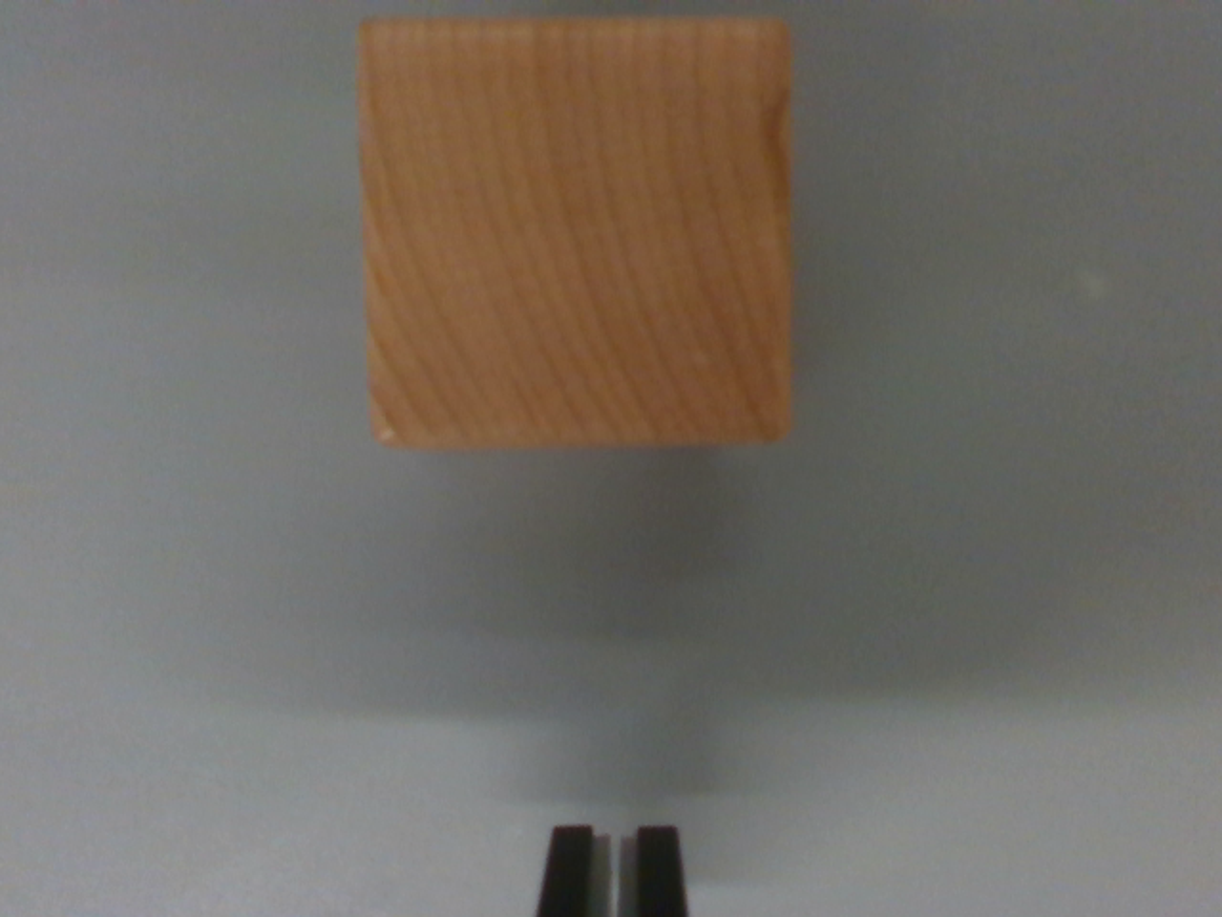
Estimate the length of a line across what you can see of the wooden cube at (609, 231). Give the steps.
Real size ≈ 4.3 cm
Edges: (366, 234), (790, 230)
Size in the image = √((790 − 366)² + (234 − 230)²) = 424 px
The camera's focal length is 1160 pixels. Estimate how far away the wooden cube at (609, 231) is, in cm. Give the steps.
Distance from the camera = focal length × real size ÷ size in the image = 1160 × 4.3 ÷ 424 = 11.8 cm
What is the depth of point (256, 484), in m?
0.160
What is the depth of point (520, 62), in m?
0.118
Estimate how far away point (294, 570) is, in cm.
16.1
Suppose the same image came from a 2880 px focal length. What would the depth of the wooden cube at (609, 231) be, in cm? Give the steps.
Distance from the camera = focal length × real size ÷ size in the image = 2880 × 4.3 ÷ 424 = 29.2 cm
